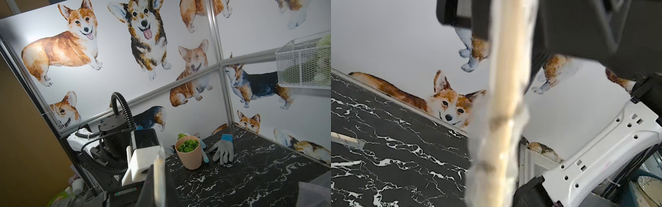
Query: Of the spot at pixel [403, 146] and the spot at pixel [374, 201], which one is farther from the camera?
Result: the spot at pixel [403, 146]
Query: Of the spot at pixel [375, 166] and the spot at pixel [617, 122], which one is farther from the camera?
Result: the spot at pixel [375, 166]
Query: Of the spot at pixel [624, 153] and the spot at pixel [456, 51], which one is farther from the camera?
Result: the spot at pixel [456, 51]
